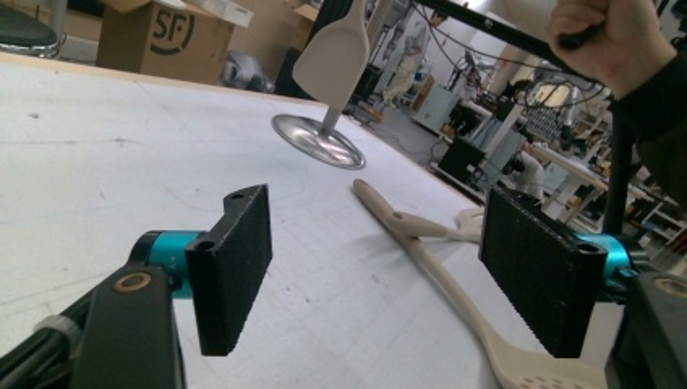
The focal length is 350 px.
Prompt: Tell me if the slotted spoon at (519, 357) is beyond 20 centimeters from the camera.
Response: Yes

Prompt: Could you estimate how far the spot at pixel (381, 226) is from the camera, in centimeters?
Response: 37.1 centimeters

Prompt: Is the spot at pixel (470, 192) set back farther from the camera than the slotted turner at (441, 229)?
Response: Yes

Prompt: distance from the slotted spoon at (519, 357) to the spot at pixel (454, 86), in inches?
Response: 177.9 inches

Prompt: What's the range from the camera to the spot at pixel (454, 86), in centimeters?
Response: 435.8 centimeters

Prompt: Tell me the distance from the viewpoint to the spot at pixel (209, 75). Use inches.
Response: 77.7 inches

